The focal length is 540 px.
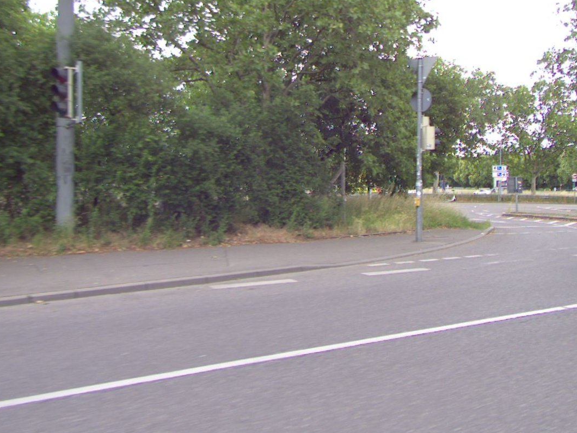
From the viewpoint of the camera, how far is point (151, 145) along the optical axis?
37.2 feet

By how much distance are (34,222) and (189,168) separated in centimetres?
338

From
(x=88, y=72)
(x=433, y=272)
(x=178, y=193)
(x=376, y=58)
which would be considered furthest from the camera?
(x=376, y=58)

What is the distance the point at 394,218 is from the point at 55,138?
404 inches

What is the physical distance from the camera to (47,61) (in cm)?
1034

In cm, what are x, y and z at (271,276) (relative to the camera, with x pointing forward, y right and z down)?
(882, -29, 93)

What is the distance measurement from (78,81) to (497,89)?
170 ft

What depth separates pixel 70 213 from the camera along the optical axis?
1075 centimetres

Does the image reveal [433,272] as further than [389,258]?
No

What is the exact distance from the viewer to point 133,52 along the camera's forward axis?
1181cm

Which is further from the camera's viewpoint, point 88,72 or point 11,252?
point 88,72

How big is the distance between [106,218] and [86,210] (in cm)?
68

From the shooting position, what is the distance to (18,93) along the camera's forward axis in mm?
10333

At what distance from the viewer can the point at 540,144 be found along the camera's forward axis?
59.5 m

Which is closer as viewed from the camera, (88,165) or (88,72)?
(88,72)

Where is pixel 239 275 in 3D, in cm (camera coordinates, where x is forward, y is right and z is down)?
(871, -80, 90)

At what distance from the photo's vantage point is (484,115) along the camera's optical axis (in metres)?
59.0

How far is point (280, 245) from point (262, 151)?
3.04 m

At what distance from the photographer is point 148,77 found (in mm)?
11050

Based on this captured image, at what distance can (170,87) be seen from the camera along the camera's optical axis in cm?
1122

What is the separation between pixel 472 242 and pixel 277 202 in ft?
16.5

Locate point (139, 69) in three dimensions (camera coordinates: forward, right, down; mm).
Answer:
(11555, -3331, -3123)

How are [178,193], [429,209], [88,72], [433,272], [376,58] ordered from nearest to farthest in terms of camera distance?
1. [433,272]
2. [88,72]
3. [178,193]
4. [376,58]
5. [429,209]
